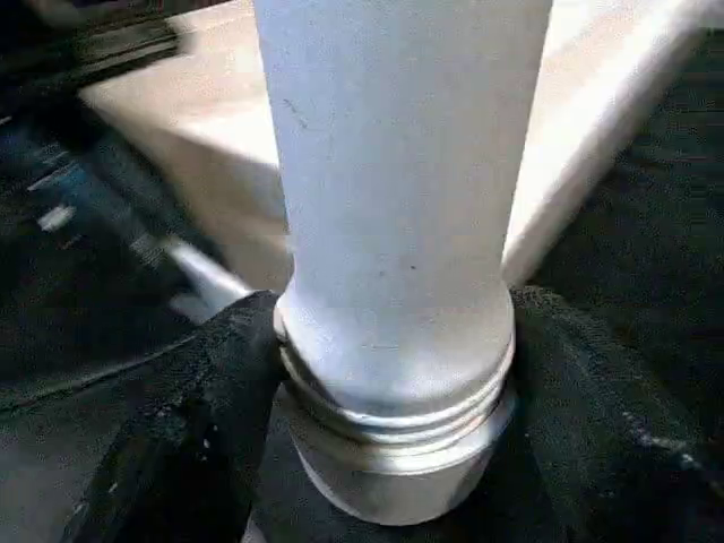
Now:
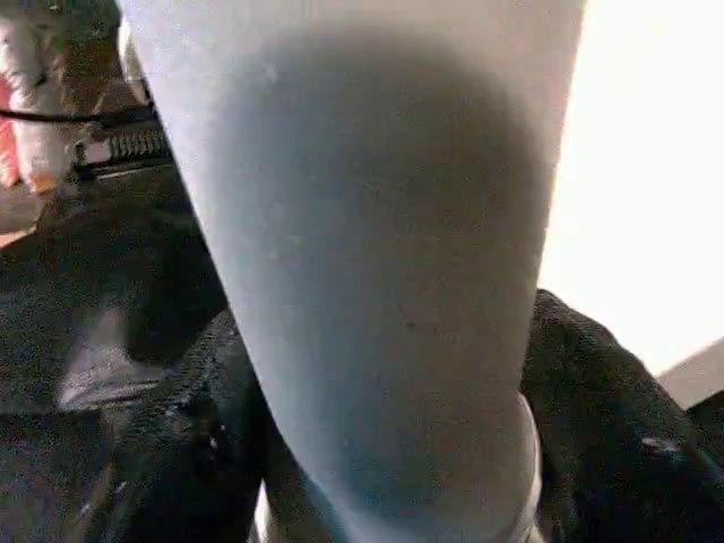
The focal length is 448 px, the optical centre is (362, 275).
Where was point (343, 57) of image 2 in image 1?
out of view
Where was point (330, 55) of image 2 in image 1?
out of view
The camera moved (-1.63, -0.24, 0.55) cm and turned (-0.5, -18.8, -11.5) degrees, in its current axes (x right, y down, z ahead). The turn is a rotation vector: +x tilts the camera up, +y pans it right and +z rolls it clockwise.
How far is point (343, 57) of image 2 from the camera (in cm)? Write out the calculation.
In image 1: out of view, so can't triangulate
Estimated depth ≈ 4.2 cm
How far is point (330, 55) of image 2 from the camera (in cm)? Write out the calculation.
In image 1: out of view, so can't triangulate
Estimated depth ≈ 4.2 cm
